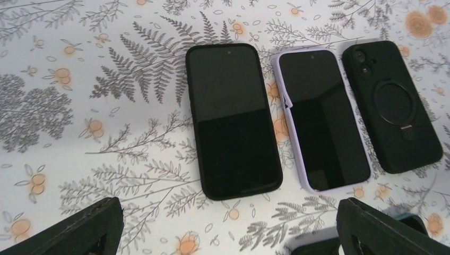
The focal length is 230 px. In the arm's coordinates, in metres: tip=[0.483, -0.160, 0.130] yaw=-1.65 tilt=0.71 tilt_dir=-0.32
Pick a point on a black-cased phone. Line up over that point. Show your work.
Black-cased phone: pixel (239, 164)
Going straight down, the gripper lands at: (206, 197)
Gap right in the image ≈ 0.030 m
Gap up in the image ≈ 0.028 m
Image right, in the arm's axes = (cos(yaw), sin(yaw)) = (cos(-1.65), sin(-1.65)) = (-0.079, -0.997)
Image up, in the arm's axes = (-sin(yaw), cos(yaw)) = (0.997, -0.079)
Move = gap right × image right + gap up × image up = 0.030 × (-0.079, -0.997) + 0.028 × (0.997, -0.079) = (0.026, -0.032) m
Target = tip + move = (0.483, -0.160) + (0.026, -0.032) = (0.509, -0.192) m
Length of the move = √(0.026² + (-0.032)²) = 0.041 m
Lined up before moving (within 0.02 m)? 0.041 ≥ 0.02, so no
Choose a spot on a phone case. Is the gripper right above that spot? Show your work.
Phone case: pixel (402, 134)
Going straight down, the gripper lands at: (206, 197)
Gap right in the image ≈ 0.214 m
Gap up in the image ≈ 0.062 m
Image right, in the arm's axes = (cos(yaw), sin(yaw)) = (cos(-1.65), sin(-1.65)) = (-0.079, -0.997)
Image up, in the arm's axes = (-sin(yaw), cos(yaw)) = (0.997, -0.079)
Move = gap right × image right + gap up × image up = 0.214 × (-0.079, -0.997) + 0.062 × (0.997, -0.079) = (0.045, -0.218) m
Target = tip + move = (0.483, -0.160) + (0.045, -0.218) = (0.528, -0.378) m
Length of the move = √(0.045² + (-0.218)²) = 0.223 m
Lined up (within 0.02 m)? 0.223 ≥ 0.02, so no
